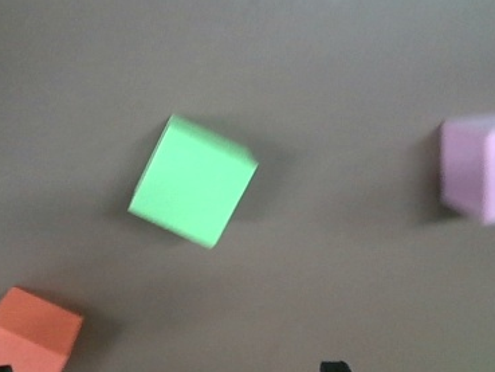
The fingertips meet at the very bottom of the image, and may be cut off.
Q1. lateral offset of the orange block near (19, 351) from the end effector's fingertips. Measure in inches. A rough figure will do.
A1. left by 4 inches

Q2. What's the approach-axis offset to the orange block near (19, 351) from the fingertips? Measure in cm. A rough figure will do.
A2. ~16 centimetres

